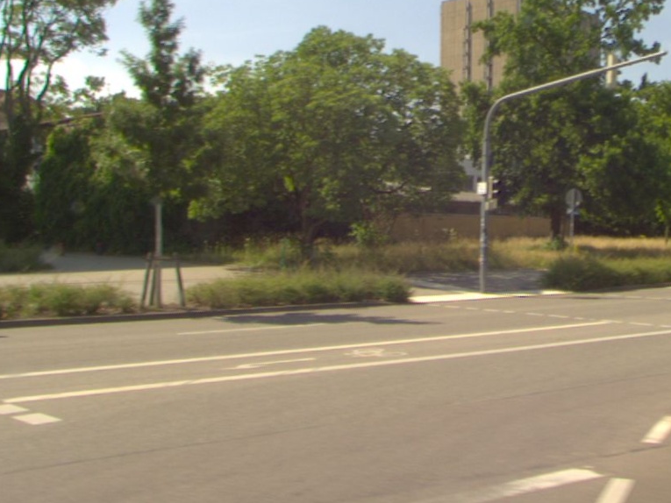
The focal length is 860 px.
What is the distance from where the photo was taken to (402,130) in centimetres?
2676

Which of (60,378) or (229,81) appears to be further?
(229,81)

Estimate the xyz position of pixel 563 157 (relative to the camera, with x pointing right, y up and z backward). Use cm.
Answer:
(1042, 415, -3836)

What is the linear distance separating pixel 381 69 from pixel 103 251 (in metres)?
16.5

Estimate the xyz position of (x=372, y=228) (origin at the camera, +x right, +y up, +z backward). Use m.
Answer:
(1.69, 0.97, -37.71)

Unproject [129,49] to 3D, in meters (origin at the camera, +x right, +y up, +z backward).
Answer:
(-4.20, 4.04, -18.50)

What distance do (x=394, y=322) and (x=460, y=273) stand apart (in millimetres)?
14015

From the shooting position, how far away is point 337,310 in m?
19.8

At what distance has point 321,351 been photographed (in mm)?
12521

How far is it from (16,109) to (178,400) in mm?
42617

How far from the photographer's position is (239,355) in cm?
1212

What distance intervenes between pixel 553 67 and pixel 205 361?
107 ft

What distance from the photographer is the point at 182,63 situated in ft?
63.8

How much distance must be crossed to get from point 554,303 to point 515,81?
66.0ft

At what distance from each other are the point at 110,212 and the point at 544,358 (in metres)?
29.7

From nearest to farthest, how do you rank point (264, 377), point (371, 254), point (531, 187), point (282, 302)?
point (264, 377)
point (282, 302)
point (371, 254)
point (531, 187)

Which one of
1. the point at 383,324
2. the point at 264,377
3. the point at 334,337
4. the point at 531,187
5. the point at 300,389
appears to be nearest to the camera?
the point at 300,389

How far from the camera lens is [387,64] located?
2756 centimetres

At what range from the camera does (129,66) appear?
18.6m

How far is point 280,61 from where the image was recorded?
95.5ft

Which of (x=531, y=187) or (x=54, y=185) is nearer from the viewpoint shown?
(x=531, y=187)

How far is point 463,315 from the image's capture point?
719 inches

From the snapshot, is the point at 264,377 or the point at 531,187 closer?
the point at 264,377
